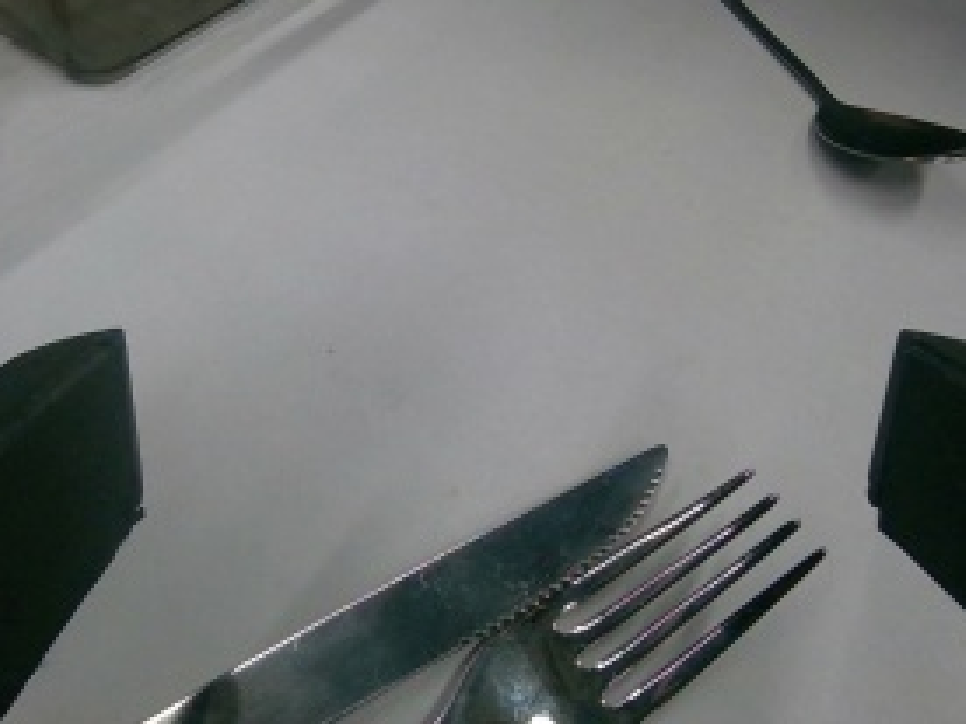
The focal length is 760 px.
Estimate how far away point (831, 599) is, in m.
0.138
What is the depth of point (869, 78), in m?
0.253
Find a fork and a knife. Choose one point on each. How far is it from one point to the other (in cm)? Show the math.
Fork: at (533, 680), depth ≈ 12.3 cm
Knife: at (467, 592), depth ≈ 12.9 cm
Gap in the image plane ≈ 1.6 cm
Depth gap = 12.9 - 12.3 = 0.6 cm
Total distance = √(gap in the image plane² + depth gap²) = √(1.6² + 0.6²) = 1.7 cm
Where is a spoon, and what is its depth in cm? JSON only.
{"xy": [880, 138], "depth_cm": 21.2}
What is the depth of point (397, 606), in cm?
12.7
